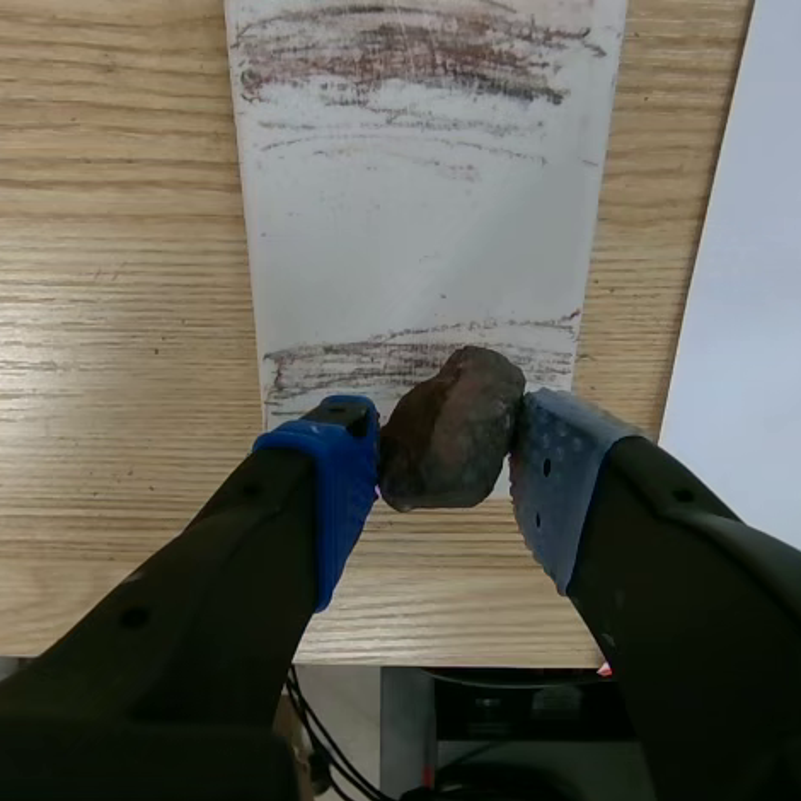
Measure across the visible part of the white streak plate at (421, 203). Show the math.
Real span ≈ 6.2 cm
Edges: (246, 213), (597, 213)
Span in pixels = 597 − 246 = 351 px
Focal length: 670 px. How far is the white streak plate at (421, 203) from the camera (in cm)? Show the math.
Depth = focal length × real span ÷ span in pixels = 670 × 6.2 ÷ 351 = 11.8 cm
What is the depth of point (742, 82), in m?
0.12
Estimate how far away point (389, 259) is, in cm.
12.1
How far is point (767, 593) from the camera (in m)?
0.08
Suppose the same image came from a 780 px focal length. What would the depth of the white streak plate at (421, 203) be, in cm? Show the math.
Depth = focal length × real span ÷ span in pixels = 780 × 6.2 ÷ 351 = 13.8 cm
